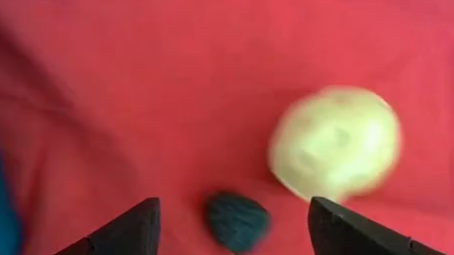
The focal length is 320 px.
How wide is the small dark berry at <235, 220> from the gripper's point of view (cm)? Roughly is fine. Maybe 3 cm.
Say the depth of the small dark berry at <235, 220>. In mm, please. Somewhere near 139 mm.
